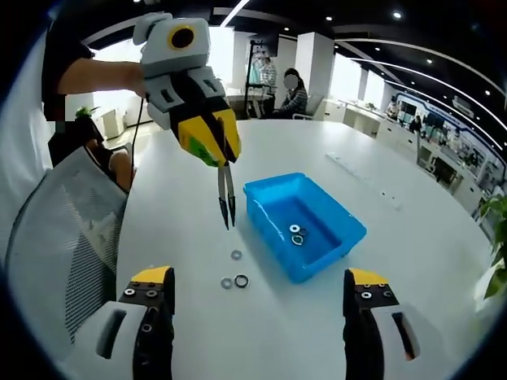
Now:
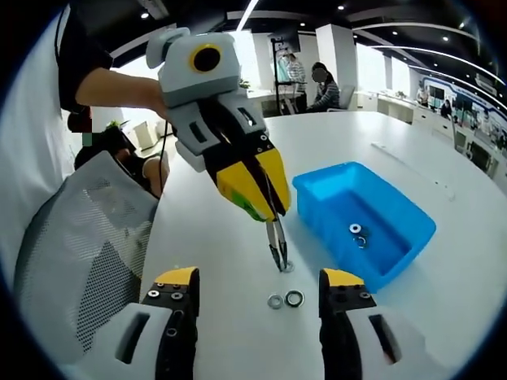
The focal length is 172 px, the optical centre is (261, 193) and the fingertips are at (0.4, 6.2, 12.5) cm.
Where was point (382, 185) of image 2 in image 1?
[322, 194]
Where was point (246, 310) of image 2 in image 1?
[205, 289]
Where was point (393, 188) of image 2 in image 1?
[330, 197]
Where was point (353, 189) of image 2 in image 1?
[297, 196]
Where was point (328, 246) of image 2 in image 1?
[268, 242]
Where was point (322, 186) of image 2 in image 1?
[270, 192]
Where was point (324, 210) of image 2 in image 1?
[269, 212]
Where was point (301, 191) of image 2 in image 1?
[250, 196]
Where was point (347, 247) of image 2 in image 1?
[285, 243]
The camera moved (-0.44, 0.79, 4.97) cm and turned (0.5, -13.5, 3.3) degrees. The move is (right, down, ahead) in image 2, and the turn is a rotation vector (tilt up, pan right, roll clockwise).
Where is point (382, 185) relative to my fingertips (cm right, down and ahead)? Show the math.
Same point in image 1: (322, 194)
Lens distortion: too large to triangulate
Depth by eye ≈ 19.5 cm
Right of the camera ≈ 16.8 cm
Down from the camera ≈ -1.1 cm
Offset = (right, down, depth) - fingertips = (16.8, -1.1, 19.5) - (0.4, 6.2, 12.5) = (16.4, -7.3, 7.0) cm
Between the fingers? no
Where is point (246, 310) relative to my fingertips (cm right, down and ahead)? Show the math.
Same point in image 1: (205, 289)
Lens distortion: too large to triangulate
Depth by eye ≈ 13.8 cm
Right of the camera ≈ -1.4 cm
Down from the camera ≈ 11.3 cm
Offset = (right, down, depth) - fingertips = (-1.4, 11.3, 13.8) - (0.4, 6.2, 12.5) = (-1.8, 5.1, 1.3) cm
Between the fingers? no
